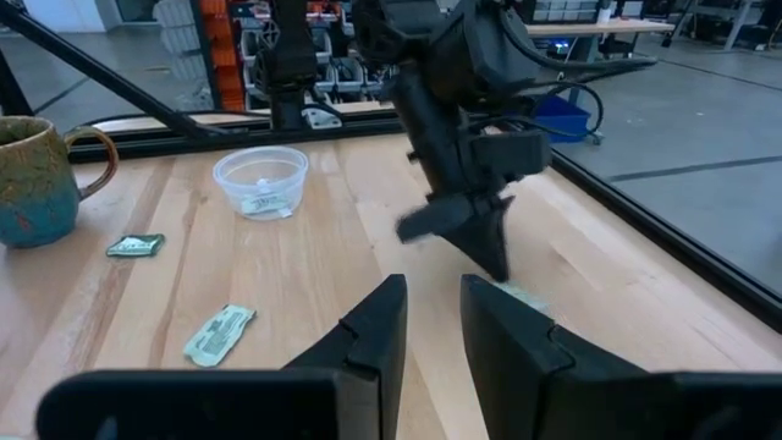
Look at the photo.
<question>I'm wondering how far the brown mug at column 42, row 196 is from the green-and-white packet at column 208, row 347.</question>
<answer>About 240 mm</answer>
